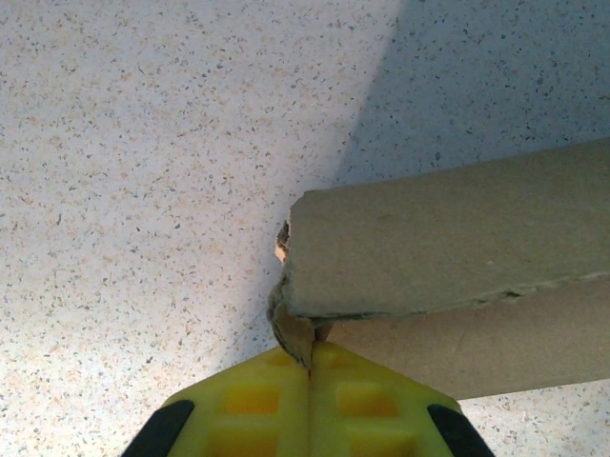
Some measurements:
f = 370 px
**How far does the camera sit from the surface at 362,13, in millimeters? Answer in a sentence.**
Seen from the camera, the surface at 362,13 lies at a depth of 252 millimeters.

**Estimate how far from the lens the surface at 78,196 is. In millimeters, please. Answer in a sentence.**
The camera is separated from the surface at 78,196 by 262 millimeters.

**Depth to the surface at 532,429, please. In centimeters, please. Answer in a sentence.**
Along the camera's viewing axis, the surface at 532,429 is 25.5 centimeters out.

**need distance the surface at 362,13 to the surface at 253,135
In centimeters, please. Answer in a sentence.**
Measured point to point, the surface at 362,13 and the surface at 253,135 are 11.2 centimeters apart.

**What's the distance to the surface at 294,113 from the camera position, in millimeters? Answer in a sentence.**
The estimated depth of the surface at 294,113 from the camera is 255 millimeters.

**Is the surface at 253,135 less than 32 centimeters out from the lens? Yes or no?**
yes

